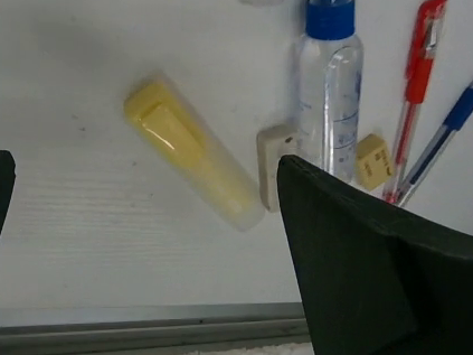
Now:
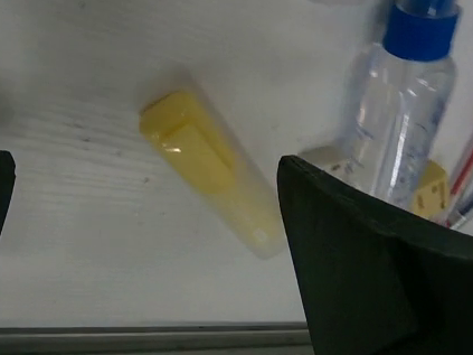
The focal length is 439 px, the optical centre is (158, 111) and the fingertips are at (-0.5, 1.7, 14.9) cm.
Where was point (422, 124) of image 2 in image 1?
[348, 95]
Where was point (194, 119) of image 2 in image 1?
[166, 101]
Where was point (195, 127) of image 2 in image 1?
[168, 109]
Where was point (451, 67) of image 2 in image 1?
[358, 43]
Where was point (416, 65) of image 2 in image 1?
[332, 44]
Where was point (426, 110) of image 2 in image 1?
[347, 80]
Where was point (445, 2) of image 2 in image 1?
out of view
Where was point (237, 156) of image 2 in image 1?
[206, 137]
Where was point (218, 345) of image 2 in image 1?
[218, 335]
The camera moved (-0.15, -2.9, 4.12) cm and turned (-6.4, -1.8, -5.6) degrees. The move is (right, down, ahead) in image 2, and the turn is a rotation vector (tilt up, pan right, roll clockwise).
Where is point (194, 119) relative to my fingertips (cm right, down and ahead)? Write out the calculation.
Same point in image 1: (166, 101)
Lens distortion: small
With the camera's turn undone = (166, 101) rotated by (6.4, 1.8, 5.6) degrees = (183, 53)
Disparity in y = 53 − 119 = -66 px
Pixels from centre = 53 − 111 = -58 px
Depth = (focal length × move down − pixels from centre × move ahead) / disparity = (439 × (-2.9) − (-58) × 4.12) / (-66) = (-1273.1 − (-238.96)) / (-66) = -1034.14 / (-66) = 15.7 cm
Right of the camera = (x − centre x) × depth / focal length = (194 − 158) × 15.7 / 439 = 1.3 cm
Down from the camera = (y − centre y) × depth / focal length = (119 − 111) × 15.7 / 439 = 0.3 cm
From the fingertips = (right, down, depth) − fingertips = (1.3, 0.3, 15.7) − (-0.5, 1.7, 14.9) = (1.8, -1.4, 0.8) cm
Would the fingertips close on that exact spot? no
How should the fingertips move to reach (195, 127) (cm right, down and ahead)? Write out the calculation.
Same point in image 1: (168, 109)
Lens distortion: small
With the camera's turn undone = (168, 109) rotated by (6.4, 1.8, 5.6) degrees = (184, 61)
Disparity in y = 61 − 127 = -66 px
Pixels from centre = 61 − 111 = -50 px
Depth = (focal length × move down − pixels from centre × move ahead) / disparity = (439 × (-2.9) − (-50) × 4.12) / (-66) = (-1273.1 − (-206)) / (-66) = -1067.1 / (-66) = 16.2 cm
Right of the camera = (x − centre x) × depth / focal length = (195 − 158) × 16.2 / 439 = 1.4 cm
Down from the camera = (y − centre y) × depth / focal length = (127 − 111) × 16.2 / 439 = 0.6 cm
From the fingertips = (right, down, depth) − fingertips = (1.4, 0.6, 16.2) − (-0.5, 1.7, 14.9) = (1.9, -1.1, 1.3) cm
Would the fingertips close on that exact spot? no
